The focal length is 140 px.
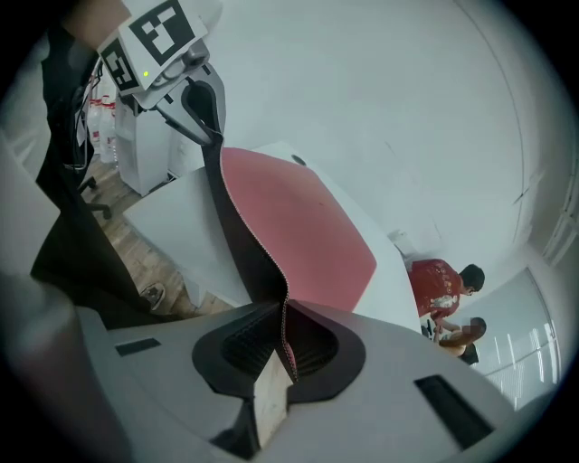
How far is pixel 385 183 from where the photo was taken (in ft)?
2.078

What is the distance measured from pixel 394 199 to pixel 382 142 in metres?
0.338

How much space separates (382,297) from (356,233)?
196 millimetres

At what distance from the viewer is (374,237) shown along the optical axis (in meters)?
0.518

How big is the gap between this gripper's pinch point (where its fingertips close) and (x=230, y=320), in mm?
48

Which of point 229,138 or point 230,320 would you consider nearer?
point 230,320

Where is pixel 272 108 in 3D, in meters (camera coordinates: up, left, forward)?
(0.587, 0.077, 0.514)

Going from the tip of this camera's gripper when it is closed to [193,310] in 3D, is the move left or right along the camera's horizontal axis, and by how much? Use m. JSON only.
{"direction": "left", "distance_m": 0.553}

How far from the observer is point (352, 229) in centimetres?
38.7

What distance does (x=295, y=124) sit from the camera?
1.807 feet

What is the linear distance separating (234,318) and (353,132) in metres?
0.760

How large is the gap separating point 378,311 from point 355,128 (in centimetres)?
71.5

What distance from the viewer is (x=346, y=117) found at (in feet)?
1.586

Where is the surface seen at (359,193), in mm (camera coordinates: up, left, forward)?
(219, -400, 708)

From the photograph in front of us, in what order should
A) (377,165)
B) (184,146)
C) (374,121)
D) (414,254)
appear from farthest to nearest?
(414,254)
(184,146)
(377,165)
(374,121)

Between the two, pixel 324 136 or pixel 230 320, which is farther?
pixel 324 136

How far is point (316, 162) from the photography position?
65.5cm

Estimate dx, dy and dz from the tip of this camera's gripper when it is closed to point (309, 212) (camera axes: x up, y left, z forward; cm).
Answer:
(9.2, -5.0, 17.2)

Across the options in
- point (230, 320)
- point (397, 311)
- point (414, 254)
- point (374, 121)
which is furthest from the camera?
point (414, 254)

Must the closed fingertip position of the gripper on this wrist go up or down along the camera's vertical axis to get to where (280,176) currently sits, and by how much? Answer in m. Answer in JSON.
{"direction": "up", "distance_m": 0.173}

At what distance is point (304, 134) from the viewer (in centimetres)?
57.4

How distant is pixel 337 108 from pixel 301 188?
1.661 feet

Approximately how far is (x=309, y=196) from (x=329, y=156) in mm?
446

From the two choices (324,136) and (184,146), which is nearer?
(324,136)

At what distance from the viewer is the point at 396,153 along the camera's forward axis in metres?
0.520

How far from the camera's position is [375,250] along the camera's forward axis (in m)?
0.441

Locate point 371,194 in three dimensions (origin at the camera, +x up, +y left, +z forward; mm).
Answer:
(210, -470, 698)
